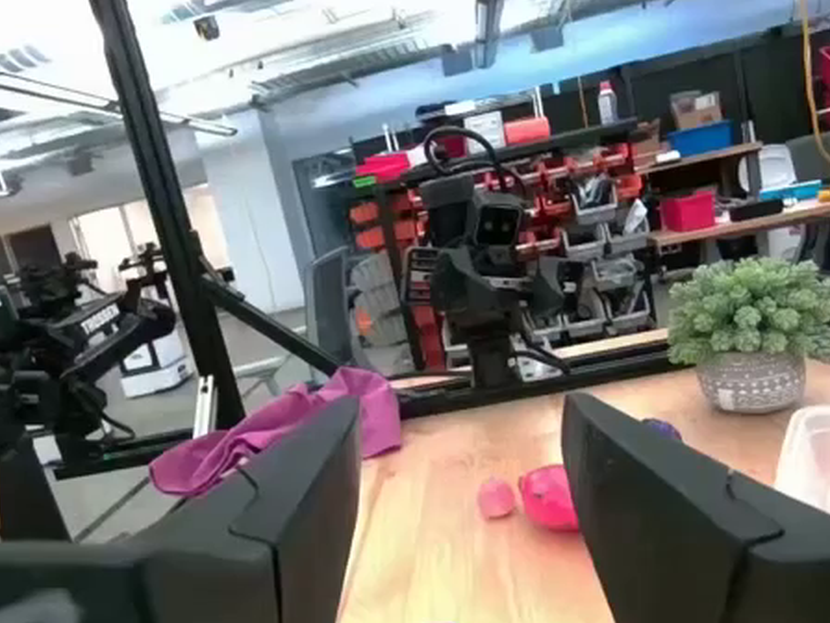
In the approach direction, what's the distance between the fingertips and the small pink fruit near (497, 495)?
Approximately 32.4 cm
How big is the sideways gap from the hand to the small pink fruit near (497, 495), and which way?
6.7 cm to the right
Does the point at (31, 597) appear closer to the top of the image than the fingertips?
No
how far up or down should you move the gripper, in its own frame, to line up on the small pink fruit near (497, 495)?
26.2 cm down
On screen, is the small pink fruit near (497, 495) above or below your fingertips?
Below
